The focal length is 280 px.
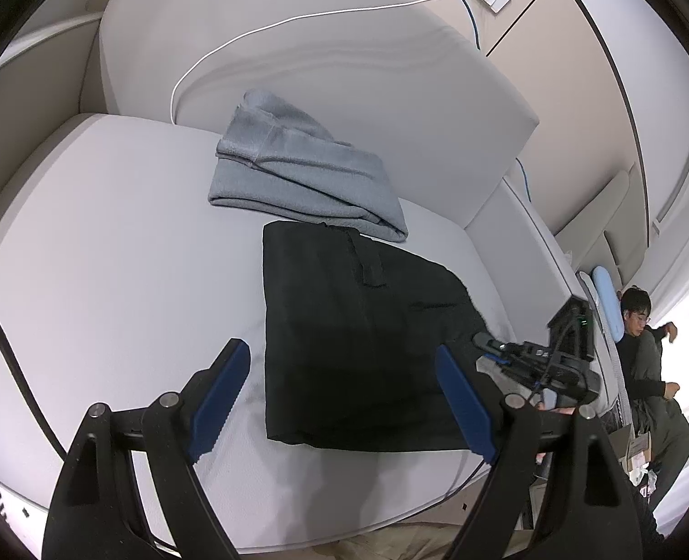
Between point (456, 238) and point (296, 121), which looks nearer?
point (296, 121)

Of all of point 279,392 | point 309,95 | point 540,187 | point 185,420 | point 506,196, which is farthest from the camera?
point 540,187

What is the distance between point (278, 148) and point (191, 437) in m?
0.55

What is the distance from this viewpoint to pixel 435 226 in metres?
0.76

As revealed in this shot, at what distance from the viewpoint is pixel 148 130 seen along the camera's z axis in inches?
16.92

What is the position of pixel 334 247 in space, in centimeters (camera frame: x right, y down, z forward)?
(-1.6, -5.0, 44.1)

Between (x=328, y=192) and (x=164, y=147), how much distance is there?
1.162ft

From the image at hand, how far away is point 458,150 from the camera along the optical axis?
651mm

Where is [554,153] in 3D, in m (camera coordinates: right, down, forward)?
(0.857, -0.509, 0.822)

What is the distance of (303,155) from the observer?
21.09 inches

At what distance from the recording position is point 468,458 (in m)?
0.38

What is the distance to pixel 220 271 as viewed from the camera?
1.209ft

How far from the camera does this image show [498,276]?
711 mm

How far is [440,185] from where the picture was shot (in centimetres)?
73.2

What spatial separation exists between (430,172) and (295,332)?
58.8 cm

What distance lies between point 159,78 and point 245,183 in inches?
14.46

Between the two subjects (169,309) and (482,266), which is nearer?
(169,309)

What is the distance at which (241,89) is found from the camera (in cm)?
47.5

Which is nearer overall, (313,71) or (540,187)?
(313,71)

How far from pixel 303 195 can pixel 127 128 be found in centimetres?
43.2

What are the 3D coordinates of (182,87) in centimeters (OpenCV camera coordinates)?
(-35.7, -42.0, 43.1)

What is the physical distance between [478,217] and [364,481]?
2.579 feet

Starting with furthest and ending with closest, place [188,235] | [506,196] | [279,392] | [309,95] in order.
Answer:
[506,196]
[309,95]
[188,235]
[279,392]
